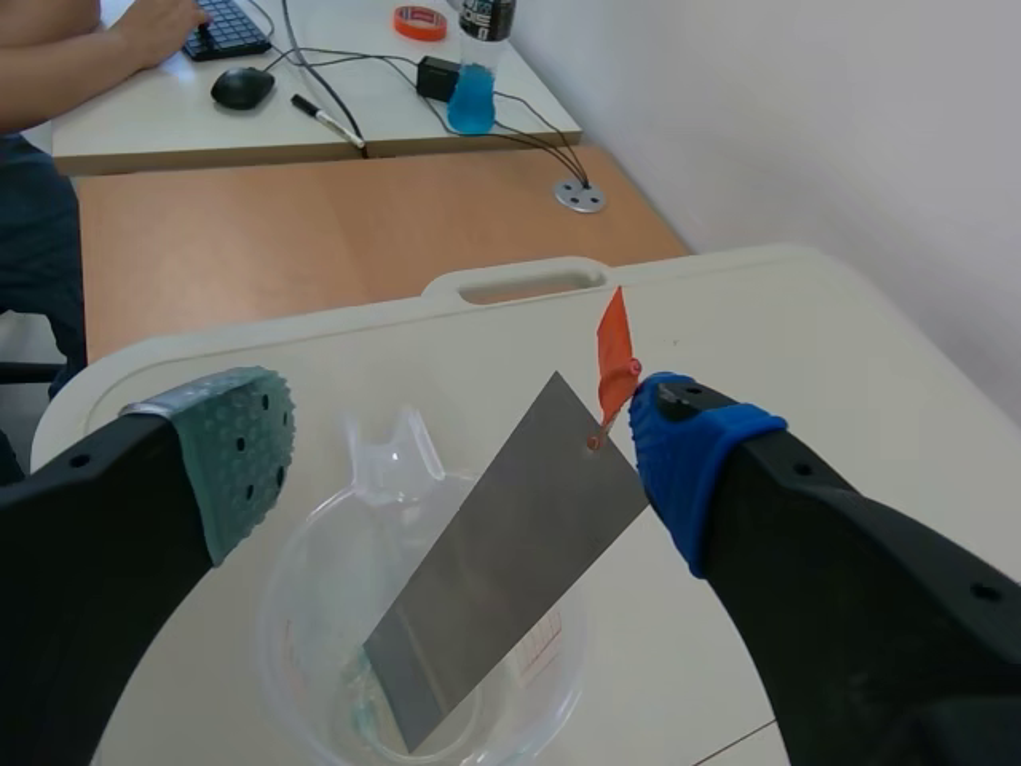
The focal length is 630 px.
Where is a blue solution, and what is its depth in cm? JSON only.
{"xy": [469, 110], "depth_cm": 87.9}
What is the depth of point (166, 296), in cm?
62.9
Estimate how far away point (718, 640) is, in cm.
28.6
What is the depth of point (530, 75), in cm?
103.0
